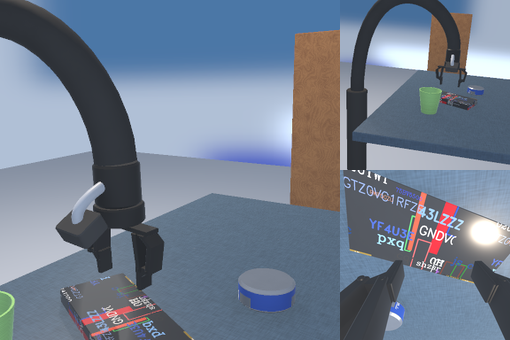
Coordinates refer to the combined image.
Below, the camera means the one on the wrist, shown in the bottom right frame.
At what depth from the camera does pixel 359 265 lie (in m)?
0.192

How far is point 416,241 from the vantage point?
0.449ft

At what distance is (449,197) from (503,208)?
0.079 metres

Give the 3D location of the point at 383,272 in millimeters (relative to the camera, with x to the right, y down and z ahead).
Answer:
(-84, 35, 198)

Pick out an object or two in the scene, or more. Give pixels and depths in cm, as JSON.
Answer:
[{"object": "box", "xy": [421, 228], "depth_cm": 12.7}]

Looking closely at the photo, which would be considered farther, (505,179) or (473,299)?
(473,299)

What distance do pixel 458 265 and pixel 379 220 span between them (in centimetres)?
13.1

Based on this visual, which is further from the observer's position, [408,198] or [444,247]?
[444,247]

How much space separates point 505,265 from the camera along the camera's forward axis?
6.96 inches

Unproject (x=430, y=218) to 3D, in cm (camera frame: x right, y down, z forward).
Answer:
(0.7, -4.6, 12.1)

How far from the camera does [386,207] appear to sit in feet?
0.385

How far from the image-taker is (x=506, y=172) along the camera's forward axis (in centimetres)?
11.1

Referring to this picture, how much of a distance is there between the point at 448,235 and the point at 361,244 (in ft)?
0.411

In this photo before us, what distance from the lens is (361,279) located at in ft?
0.230

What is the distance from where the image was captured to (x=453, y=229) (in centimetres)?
12.6

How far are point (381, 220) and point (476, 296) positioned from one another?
250mm

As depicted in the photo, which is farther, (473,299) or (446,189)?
(473,299)

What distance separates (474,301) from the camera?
0.761 feet
